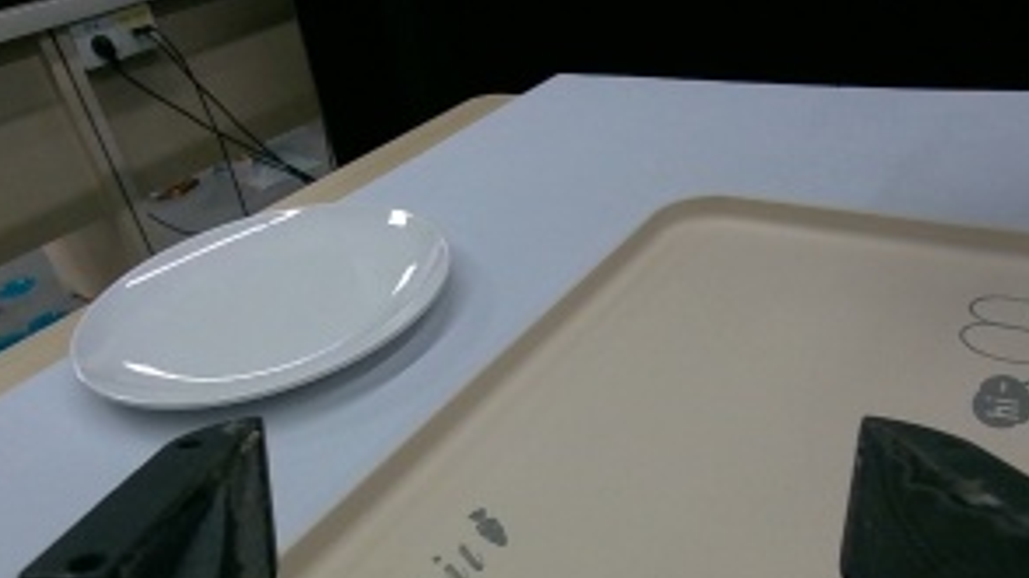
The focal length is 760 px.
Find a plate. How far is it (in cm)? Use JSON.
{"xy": [274, 296], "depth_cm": 42.2}
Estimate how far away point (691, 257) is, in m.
0.394
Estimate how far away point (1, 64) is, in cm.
137.2
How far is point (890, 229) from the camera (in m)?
0.371
